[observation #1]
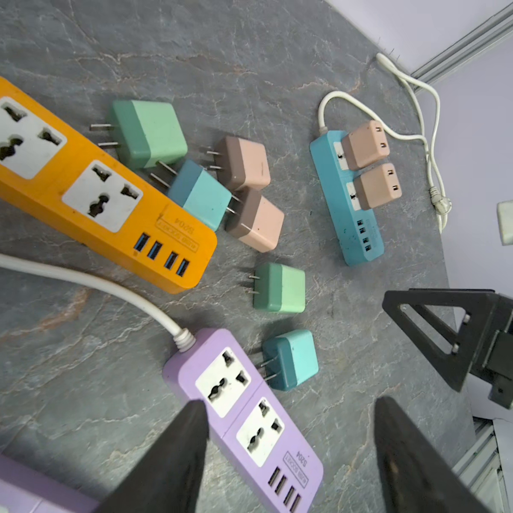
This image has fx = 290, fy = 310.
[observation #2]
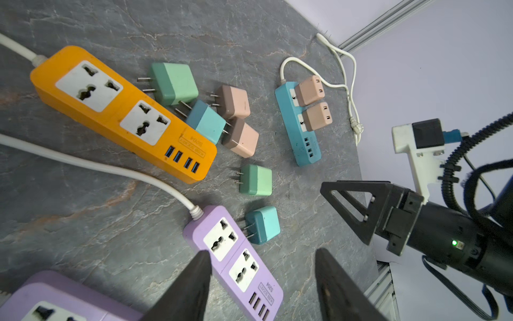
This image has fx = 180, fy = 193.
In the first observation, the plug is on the left.
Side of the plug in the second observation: left.
